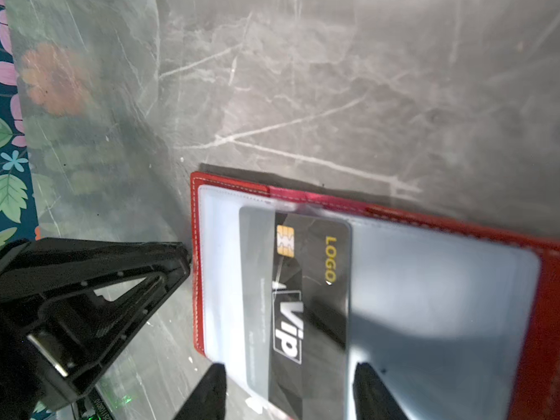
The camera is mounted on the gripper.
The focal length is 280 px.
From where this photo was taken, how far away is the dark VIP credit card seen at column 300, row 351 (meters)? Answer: 0.121m
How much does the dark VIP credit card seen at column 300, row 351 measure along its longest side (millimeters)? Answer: 90mm
